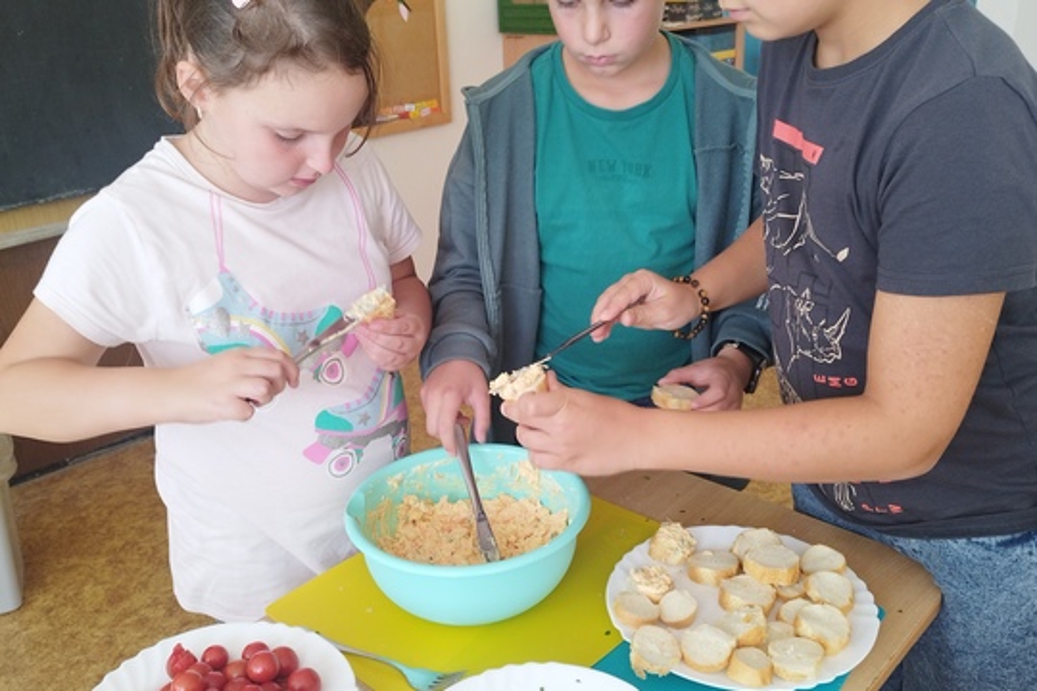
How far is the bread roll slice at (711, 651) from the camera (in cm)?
88.1
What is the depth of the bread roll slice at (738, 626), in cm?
90.6
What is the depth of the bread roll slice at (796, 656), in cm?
86.1
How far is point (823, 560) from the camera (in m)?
0.998
